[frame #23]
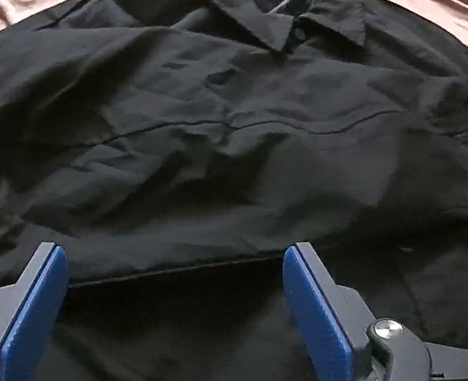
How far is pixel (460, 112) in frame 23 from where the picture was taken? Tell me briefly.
Roughly 31.1 cm.
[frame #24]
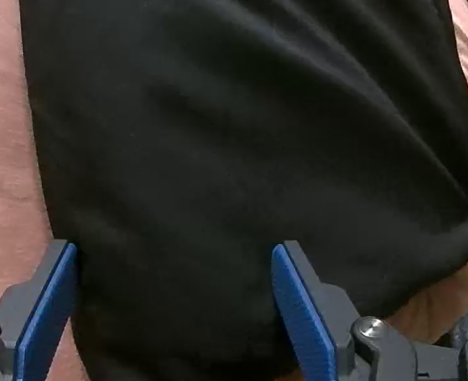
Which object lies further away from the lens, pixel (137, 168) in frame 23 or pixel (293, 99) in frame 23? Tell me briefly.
Pixel (293, 99) in frame 23 is the farther one.
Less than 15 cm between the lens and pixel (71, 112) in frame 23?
No.
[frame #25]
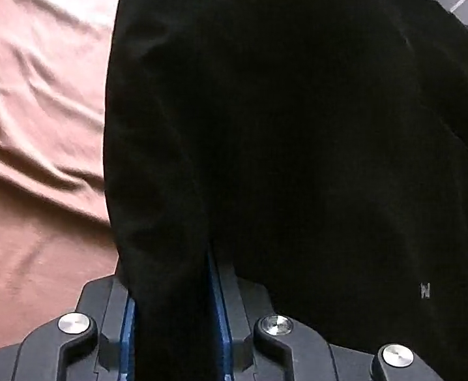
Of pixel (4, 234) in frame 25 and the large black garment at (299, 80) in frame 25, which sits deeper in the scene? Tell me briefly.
I'd go with pixel (4, 234) in frame 25.
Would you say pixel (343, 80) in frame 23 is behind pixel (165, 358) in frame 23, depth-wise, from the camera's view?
Yes.
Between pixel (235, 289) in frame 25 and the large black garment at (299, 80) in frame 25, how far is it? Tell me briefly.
roughly 6.9 cm
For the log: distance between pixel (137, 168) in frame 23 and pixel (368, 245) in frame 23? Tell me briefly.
About 13.1 cm apart.
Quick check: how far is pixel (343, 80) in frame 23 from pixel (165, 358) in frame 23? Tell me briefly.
22.3 cm
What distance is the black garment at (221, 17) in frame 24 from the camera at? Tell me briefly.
12.6 cm from the camera.
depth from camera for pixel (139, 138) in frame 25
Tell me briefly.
Close to 9.6 cm.
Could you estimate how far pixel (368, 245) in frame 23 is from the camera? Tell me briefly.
Roughly 21.3 cm.
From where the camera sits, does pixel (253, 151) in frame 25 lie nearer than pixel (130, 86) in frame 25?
No.
